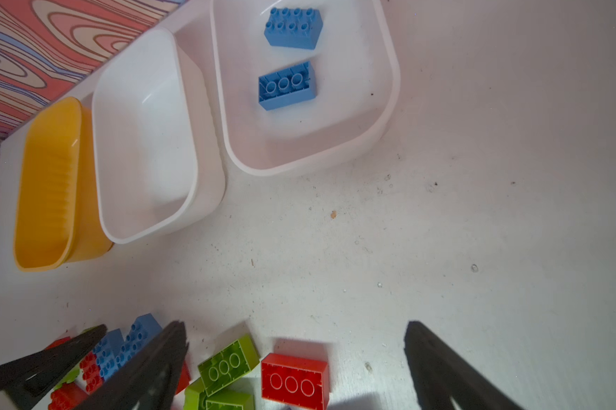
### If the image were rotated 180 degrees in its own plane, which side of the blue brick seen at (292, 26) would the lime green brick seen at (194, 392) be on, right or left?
right

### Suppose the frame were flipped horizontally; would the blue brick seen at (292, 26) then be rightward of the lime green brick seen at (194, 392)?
no

